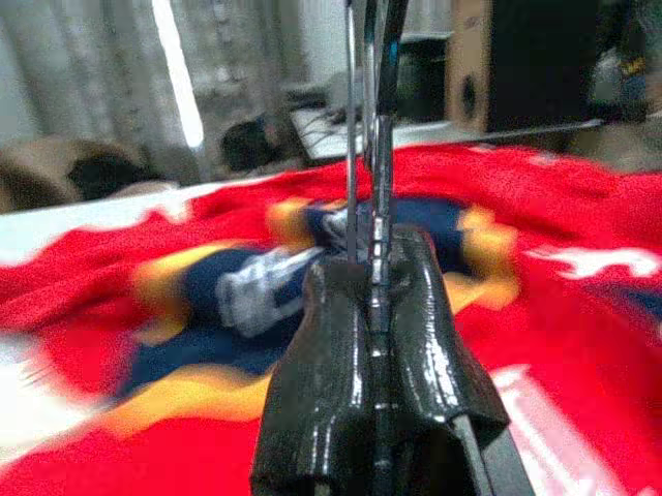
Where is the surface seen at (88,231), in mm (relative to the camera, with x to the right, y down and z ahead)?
(-232, -14, 401)

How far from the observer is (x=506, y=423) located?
0.200 feet

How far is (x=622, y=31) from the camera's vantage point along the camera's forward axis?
0.878 m

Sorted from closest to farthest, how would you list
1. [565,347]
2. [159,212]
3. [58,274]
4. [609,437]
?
[609,437], [565,347], [58,274], [159,212]

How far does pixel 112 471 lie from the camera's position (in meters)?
0.127

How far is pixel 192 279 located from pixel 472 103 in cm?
94.5

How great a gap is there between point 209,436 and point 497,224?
25.9cm

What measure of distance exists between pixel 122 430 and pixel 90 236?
0.983ft

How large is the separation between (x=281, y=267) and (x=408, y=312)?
0.449 feet

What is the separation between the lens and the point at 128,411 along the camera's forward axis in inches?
5.95

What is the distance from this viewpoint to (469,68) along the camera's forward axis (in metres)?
0.990

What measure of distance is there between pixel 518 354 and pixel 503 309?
0.097 ft

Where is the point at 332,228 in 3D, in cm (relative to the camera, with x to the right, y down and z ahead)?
(-0.1, -1.1, 25.6)

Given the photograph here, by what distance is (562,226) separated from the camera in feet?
1.008

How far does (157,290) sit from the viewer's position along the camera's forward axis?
212mm

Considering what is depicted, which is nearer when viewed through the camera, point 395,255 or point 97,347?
point 395,255

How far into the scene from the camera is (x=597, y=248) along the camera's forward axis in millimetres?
282

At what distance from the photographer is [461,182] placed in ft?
1.158

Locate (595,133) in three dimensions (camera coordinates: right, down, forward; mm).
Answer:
(607, -262, 979)

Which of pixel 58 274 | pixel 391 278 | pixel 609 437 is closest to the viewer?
pixel 391 278

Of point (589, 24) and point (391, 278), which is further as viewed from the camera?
point (589, 24)

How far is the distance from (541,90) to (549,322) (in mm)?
911

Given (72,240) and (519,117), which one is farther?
(519,117)
